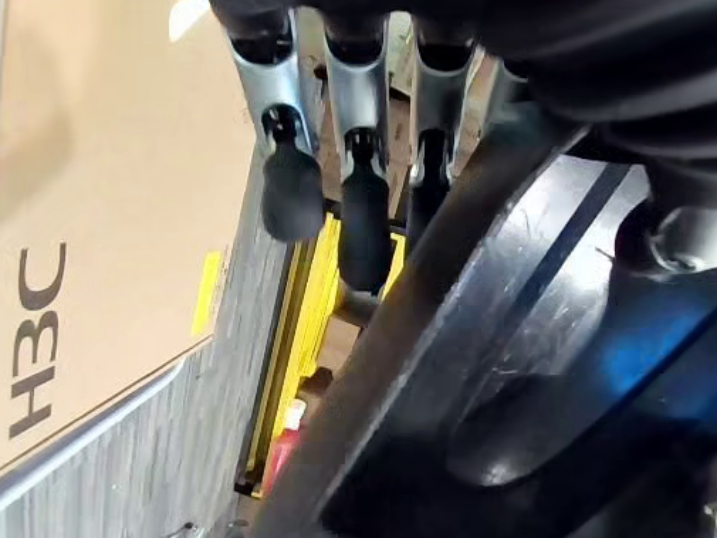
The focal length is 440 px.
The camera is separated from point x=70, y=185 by 13.3 inches.
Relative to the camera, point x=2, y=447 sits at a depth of 13.5 inches.
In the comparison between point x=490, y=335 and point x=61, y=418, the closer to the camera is point x=490, y=335.
